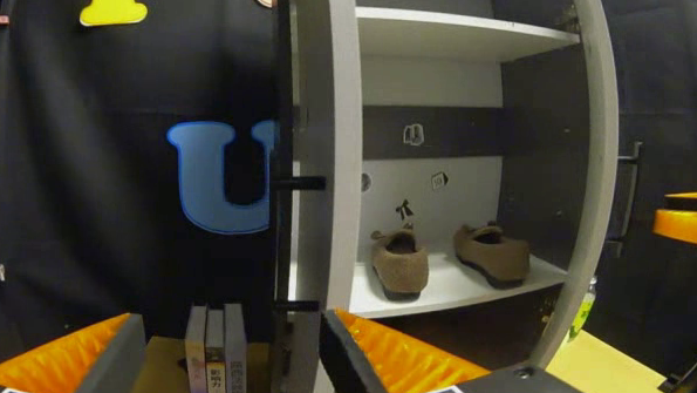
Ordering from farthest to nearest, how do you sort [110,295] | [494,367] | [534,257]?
[110,295]
[534,257]
[494,367]

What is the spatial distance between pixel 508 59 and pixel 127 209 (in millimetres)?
1003

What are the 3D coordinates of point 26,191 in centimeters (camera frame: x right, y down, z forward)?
(-77.2, 1.9, 66.9)

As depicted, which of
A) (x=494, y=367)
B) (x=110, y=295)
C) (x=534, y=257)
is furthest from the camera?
(x=110, y=295)

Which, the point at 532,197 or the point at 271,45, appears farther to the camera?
the point at 271,45

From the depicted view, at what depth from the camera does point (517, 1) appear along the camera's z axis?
0.665 m

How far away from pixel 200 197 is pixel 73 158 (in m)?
0.349

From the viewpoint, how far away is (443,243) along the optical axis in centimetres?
85.1

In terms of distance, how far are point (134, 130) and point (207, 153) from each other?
0.201 meters

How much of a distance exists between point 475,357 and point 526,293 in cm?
17.4

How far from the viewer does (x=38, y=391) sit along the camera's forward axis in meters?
0.066

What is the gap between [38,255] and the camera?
2.315 feet

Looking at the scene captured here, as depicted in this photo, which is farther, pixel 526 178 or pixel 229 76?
pixel 229 76

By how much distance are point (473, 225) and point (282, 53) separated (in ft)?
2.106

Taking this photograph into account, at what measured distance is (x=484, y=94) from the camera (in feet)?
2.627

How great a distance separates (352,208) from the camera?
21.8cm

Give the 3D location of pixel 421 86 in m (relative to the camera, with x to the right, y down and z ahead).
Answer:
(0.166, -0.255, 0.764)

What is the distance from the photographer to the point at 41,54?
62.3cm

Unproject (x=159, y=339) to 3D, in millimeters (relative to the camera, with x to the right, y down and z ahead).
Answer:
(-463, 459, 851)

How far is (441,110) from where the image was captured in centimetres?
78.2

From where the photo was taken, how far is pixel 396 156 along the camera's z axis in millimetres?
783

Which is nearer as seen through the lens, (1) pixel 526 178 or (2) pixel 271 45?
(1) pixel 526 178

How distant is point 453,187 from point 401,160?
0.491ft
